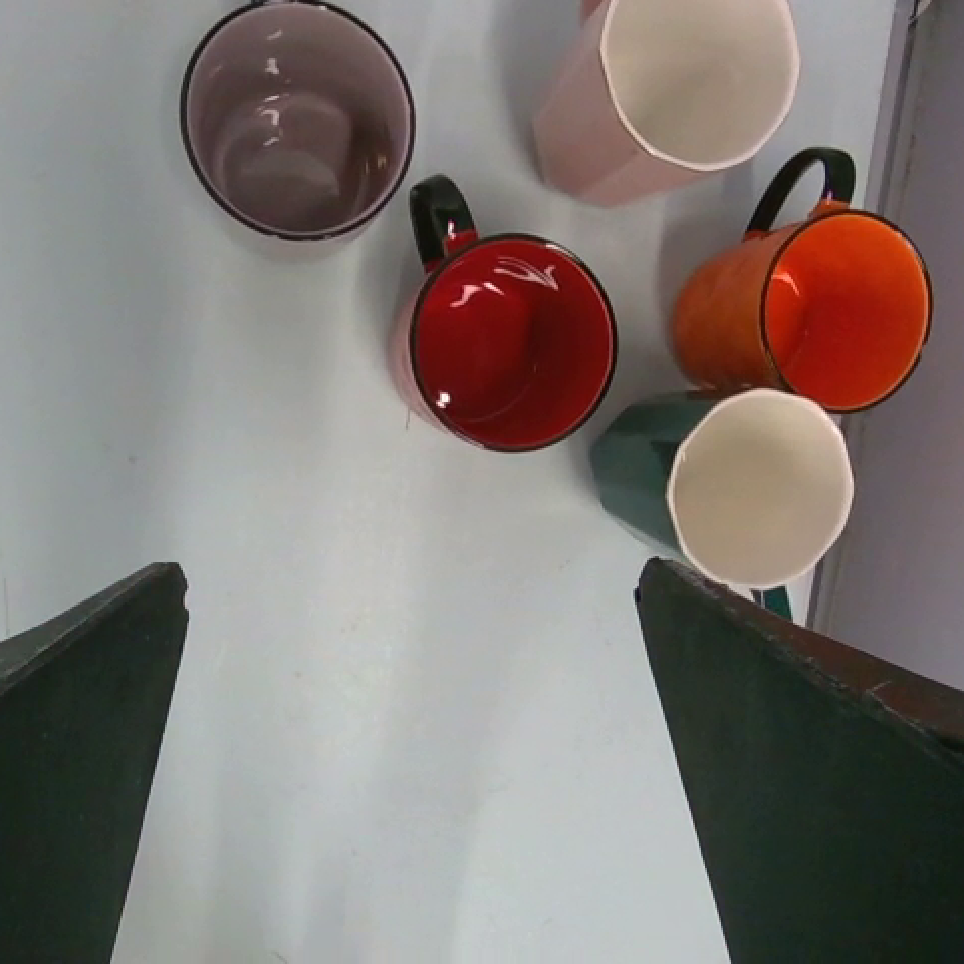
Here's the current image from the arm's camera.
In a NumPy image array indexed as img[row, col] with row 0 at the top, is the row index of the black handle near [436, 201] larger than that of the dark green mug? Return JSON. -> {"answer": "no"}
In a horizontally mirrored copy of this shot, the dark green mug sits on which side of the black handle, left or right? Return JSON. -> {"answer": "left"}
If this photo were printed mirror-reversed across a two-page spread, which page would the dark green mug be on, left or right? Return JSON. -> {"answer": "left"}
